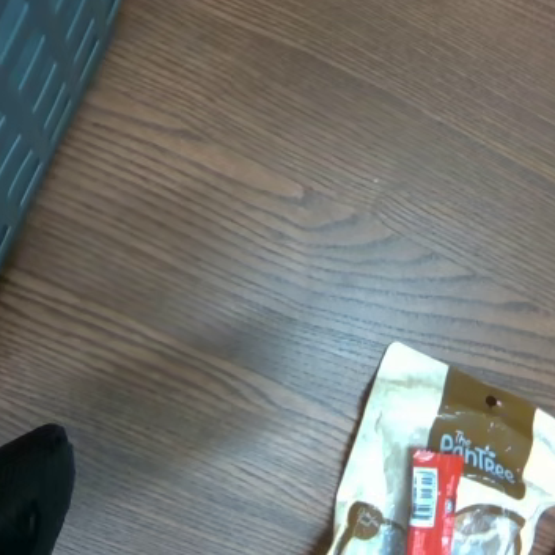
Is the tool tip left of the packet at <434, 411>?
Yep.

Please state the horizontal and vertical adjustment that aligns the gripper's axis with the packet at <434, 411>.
3 in right / 6 in down.

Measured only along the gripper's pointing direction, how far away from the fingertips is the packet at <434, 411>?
7 in.

